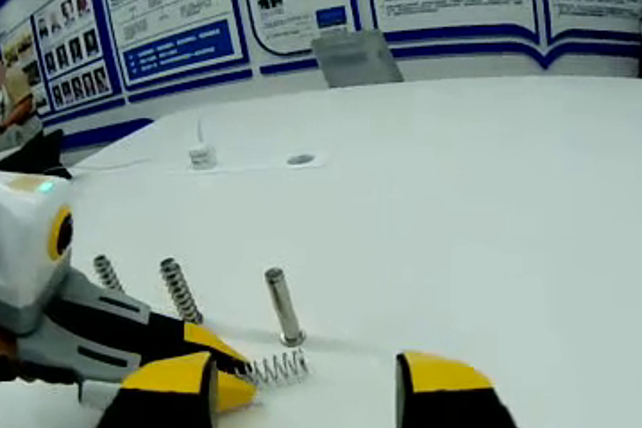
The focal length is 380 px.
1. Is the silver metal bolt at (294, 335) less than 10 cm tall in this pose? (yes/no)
yes
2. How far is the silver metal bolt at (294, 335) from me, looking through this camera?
roughly 23.4 cm
